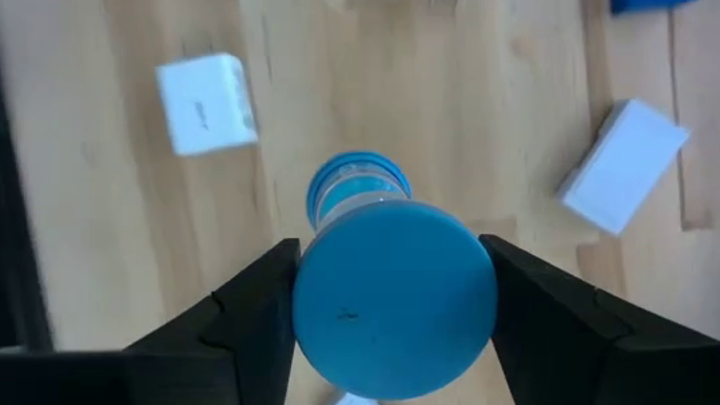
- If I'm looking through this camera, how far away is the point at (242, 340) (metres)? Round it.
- about 0.06 m
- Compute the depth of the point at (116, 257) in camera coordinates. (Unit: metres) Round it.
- about 0.25 m
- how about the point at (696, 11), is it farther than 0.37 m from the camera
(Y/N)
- N
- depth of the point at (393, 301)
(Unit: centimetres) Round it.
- about 9 cm
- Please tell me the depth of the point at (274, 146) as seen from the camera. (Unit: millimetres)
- about 240 mm
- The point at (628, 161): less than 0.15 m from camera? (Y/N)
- N
